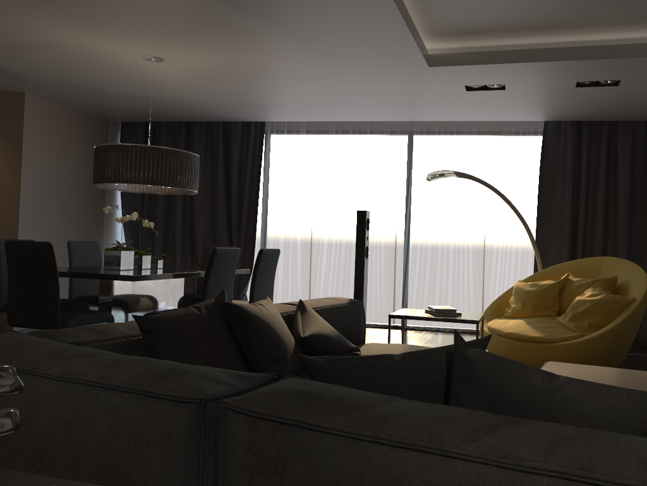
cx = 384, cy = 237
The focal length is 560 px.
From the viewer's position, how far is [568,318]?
437cm

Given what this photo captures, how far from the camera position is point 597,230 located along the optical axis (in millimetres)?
6267

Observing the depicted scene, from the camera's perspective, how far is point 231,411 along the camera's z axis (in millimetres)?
1115

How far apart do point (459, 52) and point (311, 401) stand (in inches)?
159

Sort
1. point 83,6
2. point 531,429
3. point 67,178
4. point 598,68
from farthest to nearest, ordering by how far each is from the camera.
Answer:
point 67,178 → point 598,68 → point 83,6 → point 531,429

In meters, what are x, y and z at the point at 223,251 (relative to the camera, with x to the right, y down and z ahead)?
(-1.14, 0.10, 3.93)

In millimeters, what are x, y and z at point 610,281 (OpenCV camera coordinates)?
(1877, 363, 4616)

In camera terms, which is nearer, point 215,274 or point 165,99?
point 215,274

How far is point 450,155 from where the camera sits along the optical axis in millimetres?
6864

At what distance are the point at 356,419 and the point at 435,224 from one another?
593 centimetres

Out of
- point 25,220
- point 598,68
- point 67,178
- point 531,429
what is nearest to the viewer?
point 531,429

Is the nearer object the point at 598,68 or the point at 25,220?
the point at 598,68

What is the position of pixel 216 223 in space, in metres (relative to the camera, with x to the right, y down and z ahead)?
(-2.17, -0.19, 7.15)

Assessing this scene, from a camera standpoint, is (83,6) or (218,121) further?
(218,121)

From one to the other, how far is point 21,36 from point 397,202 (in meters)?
4.16

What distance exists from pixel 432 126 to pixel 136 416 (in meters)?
6.08

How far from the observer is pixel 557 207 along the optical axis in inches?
251

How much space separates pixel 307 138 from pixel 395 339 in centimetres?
286

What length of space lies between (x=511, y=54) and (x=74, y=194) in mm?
5267

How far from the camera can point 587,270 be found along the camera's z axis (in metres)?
5.06

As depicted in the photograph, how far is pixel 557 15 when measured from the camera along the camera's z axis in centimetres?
392

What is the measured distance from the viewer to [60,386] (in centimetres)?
133

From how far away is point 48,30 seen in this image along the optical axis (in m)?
4.06
